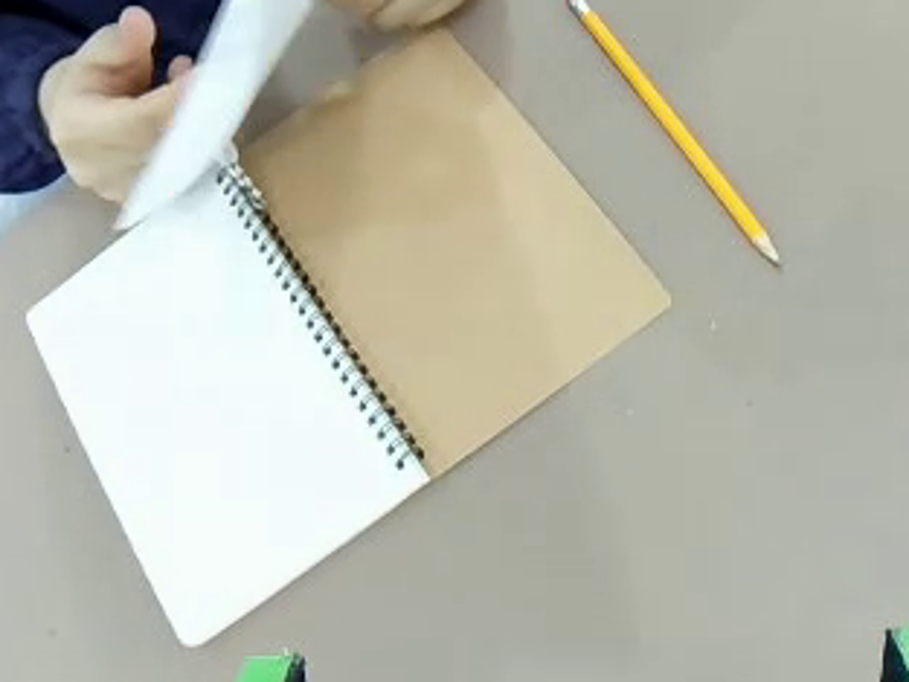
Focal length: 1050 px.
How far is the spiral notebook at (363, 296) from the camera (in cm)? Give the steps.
True size ≈ 28.2 cm
Endpoints: (101, 486), (556, 158)
Size in pixels = √((556 − 101)² + (486 − 158)²) = 561 px
Distance from the camera = focal length × true size / size in pixels = 1050 × 28.2 / 561 = 52.8 cm
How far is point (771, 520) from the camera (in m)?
0.433
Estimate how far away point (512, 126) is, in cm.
51.5
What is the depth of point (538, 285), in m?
0.487
